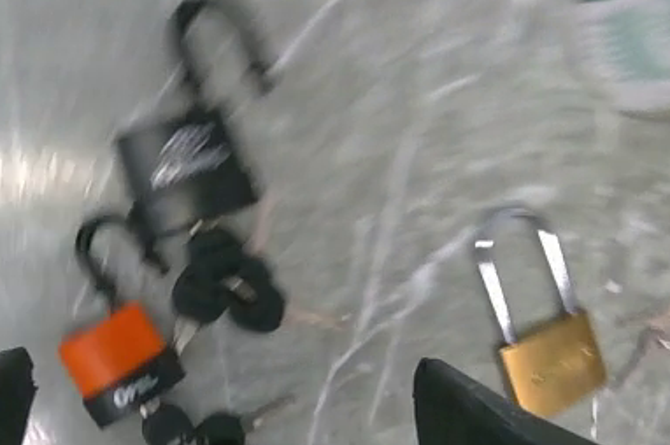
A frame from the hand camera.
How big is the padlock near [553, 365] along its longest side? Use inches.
4.4 inches.
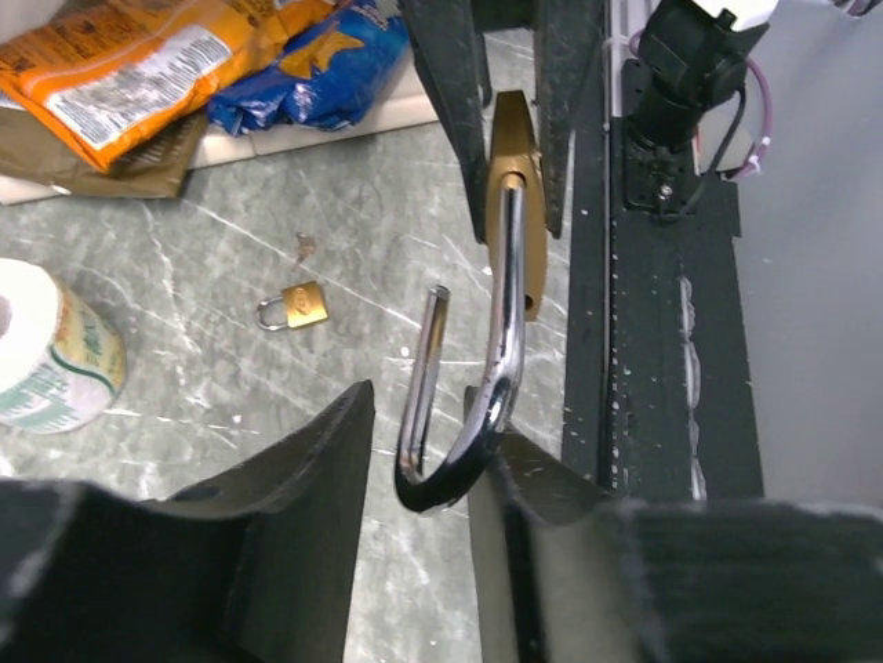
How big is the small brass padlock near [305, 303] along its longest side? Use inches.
2.3 inches.
